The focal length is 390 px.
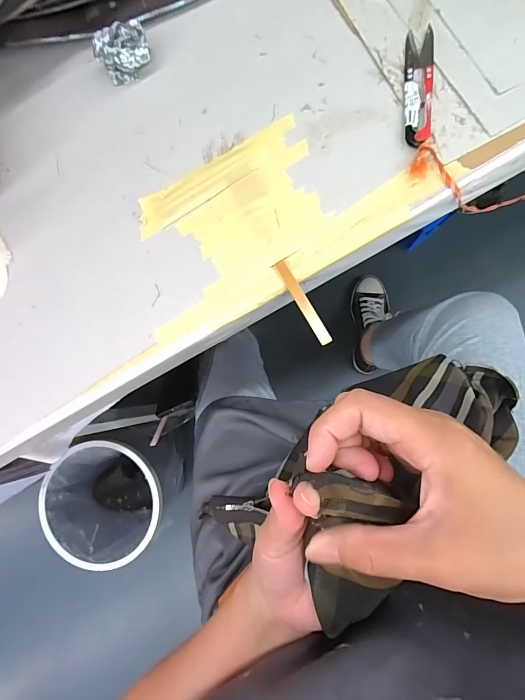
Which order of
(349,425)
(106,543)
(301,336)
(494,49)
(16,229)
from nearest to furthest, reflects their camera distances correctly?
(349,425), (494,49), (16,229), (106,543), (301,336)

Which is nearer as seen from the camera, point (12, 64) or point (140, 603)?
point (12, 64)

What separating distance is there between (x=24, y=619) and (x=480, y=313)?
166.0 centimetres

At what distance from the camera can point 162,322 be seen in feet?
1.107

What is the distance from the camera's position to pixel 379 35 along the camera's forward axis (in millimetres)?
331

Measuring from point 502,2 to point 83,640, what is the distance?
1.934 meters

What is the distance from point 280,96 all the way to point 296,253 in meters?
0.145

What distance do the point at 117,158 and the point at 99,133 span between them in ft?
0.109

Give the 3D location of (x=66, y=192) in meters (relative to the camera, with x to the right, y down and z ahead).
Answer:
(-0.184, -0.148, 0.362)

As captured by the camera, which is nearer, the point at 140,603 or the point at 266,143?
the point at 266,143

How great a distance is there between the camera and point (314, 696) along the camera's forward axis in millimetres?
186

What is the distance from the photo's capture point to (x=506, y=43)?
0.313 meters

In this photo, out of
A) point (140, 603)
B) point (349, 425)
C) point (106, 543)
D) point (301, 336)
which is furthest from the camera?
point (140, 603)

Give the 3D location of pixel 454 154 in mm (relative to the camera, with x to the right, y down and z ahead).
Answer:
(156, -158, 313)

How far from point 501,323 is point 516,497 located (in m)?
0.434

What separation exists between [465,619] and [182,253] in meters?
0.322

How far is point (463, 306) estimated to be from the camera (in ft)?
1.803

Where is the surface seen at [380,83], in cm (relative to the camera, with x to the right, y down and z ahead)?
(10.0, -22.6, 32.7)

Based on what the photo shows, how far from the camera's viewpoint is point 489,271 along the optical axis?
1012 millimetres

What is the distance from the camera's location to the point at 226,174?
33.9cm

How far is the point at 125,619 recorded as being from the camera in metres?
1.475

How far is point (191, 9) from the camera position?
1.162ft

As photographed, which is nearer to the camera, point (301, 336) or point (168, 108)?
point (168, 108)
